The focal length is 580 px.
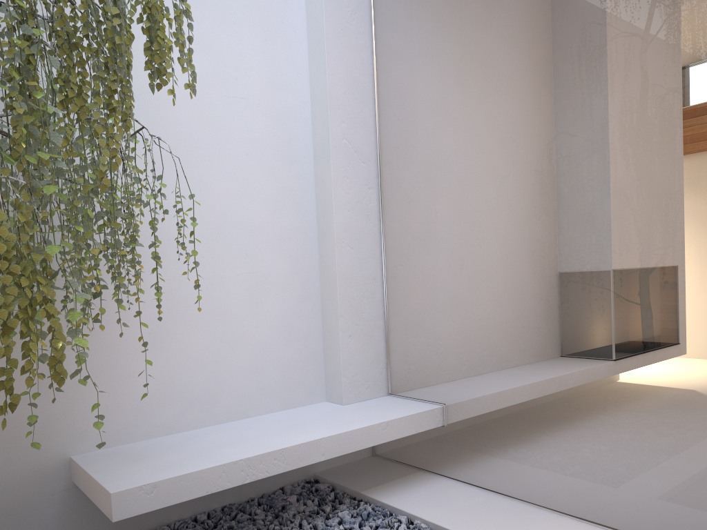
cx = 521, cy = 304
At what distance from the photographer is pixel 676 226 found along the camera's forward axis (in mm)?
2061

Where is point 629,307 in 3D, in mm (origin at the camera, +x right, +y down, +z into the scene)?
(429, 12, 2217)

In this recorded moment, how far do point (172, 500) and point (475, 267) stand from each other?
1.53 m

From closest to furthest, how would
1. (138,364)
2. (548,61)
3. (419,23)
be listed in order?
(548,61) → (138,364) → (419,23)

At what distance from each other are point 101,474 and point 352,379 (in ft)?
4.01

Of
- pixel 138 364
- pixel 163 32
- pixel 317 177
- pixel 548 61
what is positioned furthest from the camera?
pixel 317 177

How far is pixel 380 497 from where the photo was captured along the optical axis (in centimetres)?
282

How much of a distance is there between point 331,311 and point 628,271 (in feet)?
5.69

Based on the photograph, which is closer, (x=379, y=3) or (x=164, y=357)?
(x=164, y=357)

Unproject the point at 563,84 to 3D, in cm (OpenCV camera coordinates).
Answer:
(17, -89, 236)

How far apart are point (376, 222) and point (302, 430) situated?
4.01 ft

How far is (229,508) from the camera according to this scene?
9.44 ft

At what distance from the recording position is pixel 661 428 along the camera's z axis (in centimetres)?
215

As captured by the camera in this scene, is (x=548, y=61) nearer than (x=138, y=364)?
Yes

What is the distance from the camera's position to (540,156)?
8.11 ft

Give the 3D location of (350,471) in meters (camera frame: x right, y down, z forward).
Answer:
(-0.91, 0.93, 3.23)

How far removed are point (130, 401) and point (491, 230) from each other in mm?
1777

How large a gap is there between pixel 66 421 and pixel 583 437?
2.16 meters

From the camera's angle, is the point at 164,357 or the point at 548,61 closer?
the point at 548,61

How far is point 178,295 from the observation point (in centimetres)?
272

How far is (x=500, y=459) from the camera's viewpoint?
9.04 feet

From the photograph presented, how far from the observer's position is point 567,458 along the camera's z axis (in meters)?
2.47

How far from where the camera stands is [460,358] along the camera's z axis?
9.55ft
